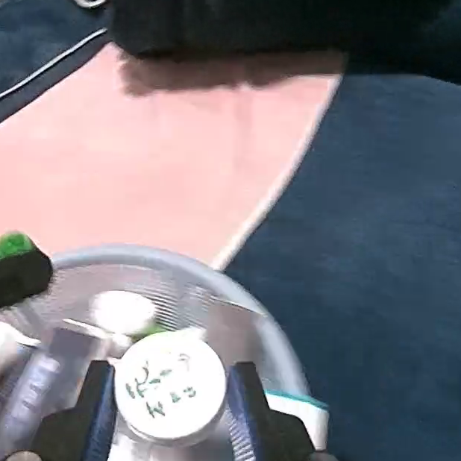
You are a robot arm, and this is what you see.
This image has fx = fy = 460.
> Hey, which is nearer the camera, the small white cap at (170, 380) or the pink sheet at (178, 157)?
small white cap
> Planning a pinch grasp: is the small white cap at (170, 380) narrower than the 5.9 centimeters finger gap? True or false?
true
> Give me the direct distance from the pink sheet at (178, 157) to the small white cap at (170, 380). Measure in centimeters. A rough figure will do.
40
